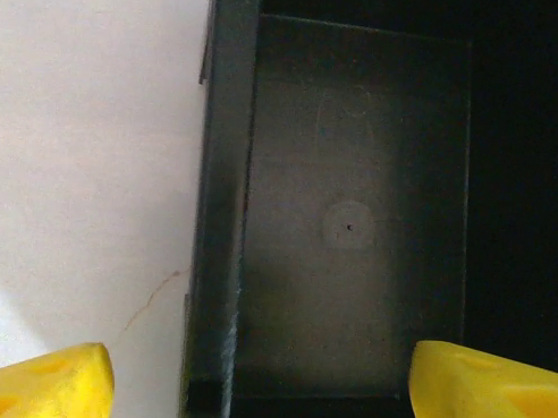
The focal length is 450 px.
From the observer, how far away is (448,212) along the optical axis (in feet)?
0.575

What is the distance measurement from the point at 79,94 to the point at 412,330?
149 mm

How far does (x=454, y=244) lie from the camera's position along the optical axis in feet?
0.575

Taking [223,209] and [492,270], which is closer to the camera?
[223,209]

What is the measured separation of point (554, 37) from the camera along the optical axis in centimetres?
13.8

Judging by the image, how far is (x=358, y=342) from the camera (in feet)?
0.549

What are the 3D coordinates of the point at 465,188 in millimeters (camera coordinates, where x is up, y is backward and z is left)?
(8, -176, -72)

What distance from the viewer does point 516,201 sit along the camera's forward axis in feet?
0.493

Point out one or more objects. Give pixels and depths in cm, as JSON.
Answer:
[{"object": "black bin", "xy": [355, 223], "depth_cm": 16.8}]

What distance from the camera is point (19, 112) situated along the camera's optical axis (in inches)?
5.83

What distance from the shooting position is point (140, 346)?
0.155 meters

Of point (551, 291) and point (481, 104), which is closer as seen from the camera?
point (551, 291)

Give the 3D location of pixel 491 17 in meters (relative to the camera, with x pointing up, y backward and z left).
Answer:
(0.068, -0.159, -0.075)

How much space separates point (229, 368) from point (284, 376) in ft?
0.288

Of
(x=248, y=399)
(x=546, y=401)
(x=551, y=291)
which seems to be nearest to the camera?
(x=546, y=401)

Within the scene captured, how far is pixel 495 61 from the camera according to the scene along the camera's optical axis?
0.163m

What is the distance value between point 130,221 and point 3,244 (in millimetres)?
43

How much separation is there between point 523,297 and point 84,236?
146 millimetres
